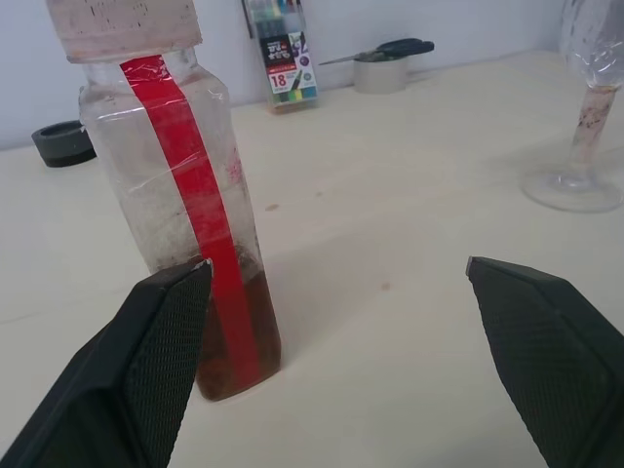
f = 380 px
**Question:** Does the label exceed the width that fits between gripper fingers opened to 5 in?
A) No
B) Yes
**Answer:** A)

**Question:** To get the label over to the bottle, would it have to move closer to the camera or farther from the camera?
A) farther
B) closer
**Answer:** B)

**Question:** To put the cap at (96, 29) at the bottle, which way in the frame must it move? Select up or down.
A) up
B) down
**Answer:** B)

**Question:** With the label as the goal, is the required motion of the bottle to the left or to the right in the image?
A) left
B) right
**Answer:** B)

